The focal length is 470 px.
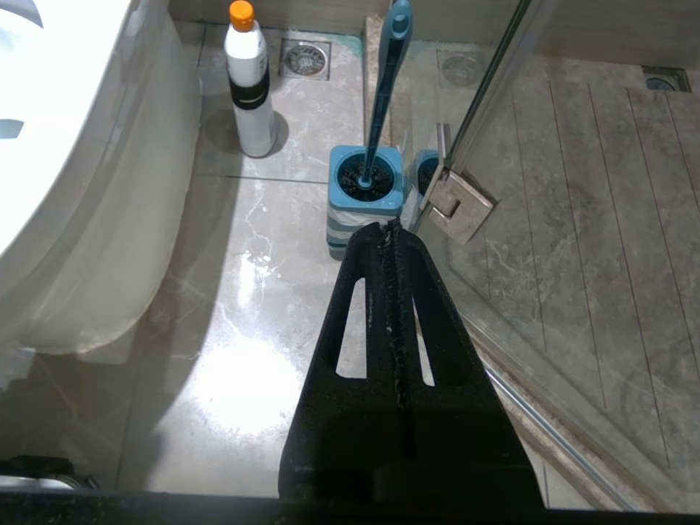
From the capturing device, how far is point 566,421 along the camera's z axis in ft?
2.148

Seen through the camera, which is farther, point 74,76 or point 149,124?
point 149,124

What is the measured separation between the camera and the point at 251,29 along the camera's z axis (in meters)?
0.624

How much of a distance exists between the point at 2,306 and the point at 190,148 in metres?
0.488

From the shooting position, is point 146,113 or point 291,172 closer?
point 146,113

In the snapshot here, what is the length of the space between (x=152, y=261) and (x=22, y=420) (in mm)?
291

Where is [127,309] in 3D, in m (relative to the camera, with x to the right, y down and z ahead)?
(-0.321, 0.068, 0.668)

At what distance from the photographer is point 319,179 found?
32.33 inches

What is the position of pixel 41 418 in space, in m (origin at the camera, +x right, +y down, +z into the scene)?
(-0.442, 0.224, 0.658)

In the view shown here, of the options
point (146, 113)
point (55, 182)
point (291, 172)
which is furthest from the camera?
point (291, 172)

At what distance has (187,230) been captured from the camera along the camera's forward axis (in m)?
0.769

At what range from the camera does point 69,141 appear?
35.9 cm

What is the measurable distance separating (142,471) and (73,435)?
0.115 m

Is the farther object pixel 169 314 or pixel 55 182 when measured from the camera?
pixel 169 314

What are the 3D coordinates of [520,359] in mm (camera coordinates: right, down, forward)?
(246, 139, 674)

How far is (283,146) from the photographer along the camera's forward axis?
0.842 meters

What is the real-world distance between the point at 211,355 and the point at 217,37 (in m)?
0.623

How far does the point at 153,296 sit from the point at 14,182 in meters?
0.397

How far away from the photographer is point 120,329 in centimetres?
68.9

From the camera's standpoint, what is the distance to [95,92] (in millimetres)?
379

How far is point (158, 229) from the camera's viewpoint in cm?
69.1

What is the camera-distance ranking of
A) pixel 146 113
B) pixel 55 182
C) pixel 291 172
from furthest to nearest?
1. pixel 291 172
2. pixel 146 113
3. pixel 55 182

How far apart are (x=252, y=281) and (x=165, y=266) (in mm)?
137
